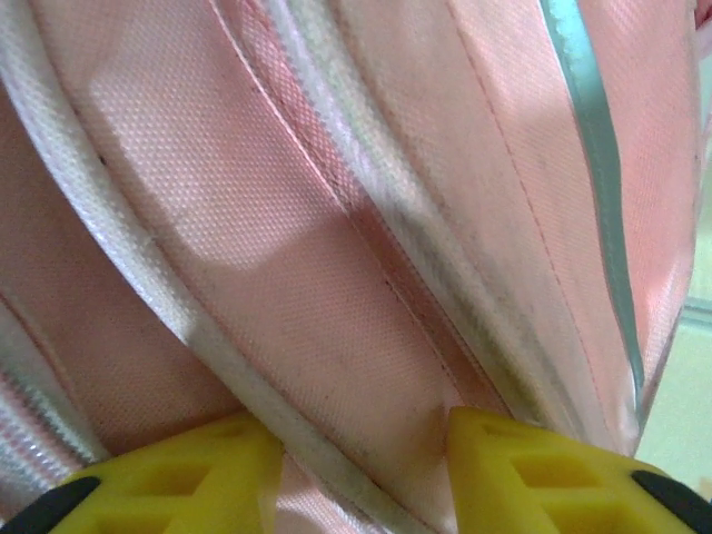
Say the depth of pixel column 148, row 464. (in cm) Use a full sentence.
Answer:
Pixel column 148, row 464 sits 6.8 cm from the camera.
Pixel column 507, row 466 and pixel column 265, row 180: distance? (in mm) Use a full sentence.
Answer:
The segment joining pixel column 507, row 466 and pixel column 265, row 180 has a length of 58 mm.
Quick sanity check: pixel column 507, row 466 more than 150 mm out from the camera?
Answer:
No.
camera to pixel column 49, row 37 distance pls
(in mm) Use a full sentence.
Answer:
The z-distance from the camera to pixel column 49, row 37 is 54 mm.
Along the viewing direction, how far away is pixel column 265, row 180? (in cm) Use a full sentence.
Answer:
The camera is separated from pixel column 265, row 180 by 7.0 cm.
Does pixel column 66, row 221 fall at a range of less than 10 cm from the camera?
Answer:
Yes.
